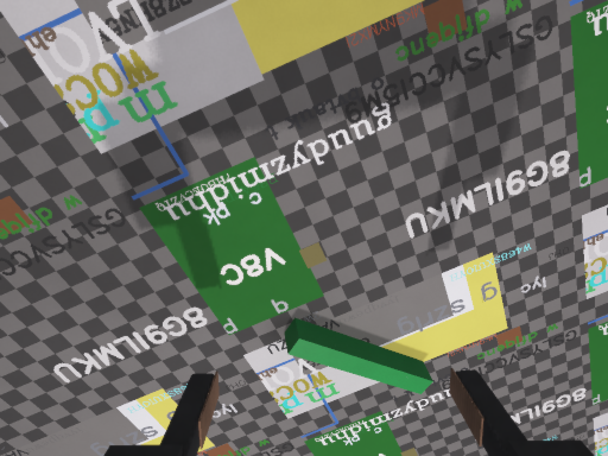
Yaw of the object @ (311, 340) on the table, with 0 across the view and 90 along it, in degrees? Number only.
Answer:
31
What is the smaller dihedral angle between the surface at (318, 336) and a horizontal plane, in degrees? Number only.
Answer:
90
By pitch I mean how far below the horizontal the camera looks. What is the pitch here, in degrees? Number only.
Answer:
58
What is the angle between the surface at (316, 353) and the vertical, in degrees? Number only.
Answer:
90
